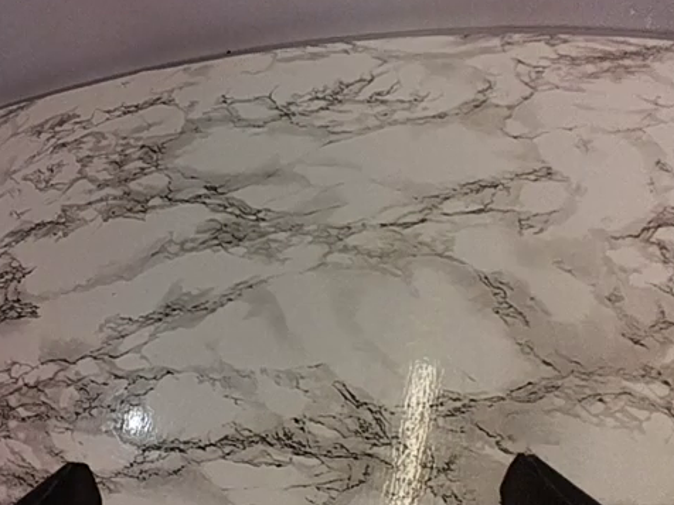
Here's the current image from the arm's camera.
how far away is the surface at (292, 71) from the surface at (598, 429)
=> about 39 cm
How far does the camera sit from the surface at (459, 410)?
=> about 24 cm
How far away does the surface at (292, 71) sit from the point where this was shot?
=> about 44 cm
